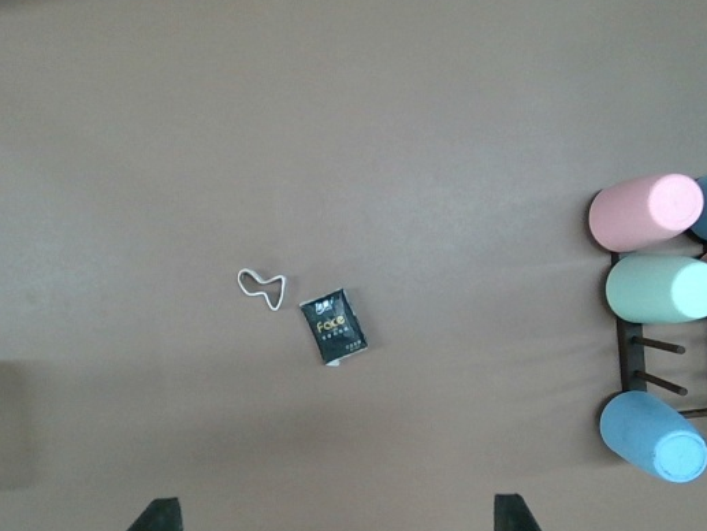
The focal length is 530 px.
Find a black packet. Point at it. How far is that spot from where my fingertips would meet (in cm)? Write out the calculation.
Where the fingertips would meet: pixel (339, 505), depth ≈ 16.4 cm
Black packet: pixel (335, 327), depth ≈ 59.6 cm
Ahead = object depth - fingertip depth = 59.6 - 16.4 = 43.2 cm
Right of the fingertips ≈ -3.2 cm
Down from the fingertips ≈ -4.3 cm
Distance = √(ahead² + right² + down²) = √(43.2² + (-3.2)² + (-4.3)²) = 43.5 cm
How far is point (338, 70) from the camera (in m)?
0.59
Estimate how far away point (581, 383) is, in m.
0.62
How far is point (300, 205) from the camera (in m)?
0.61
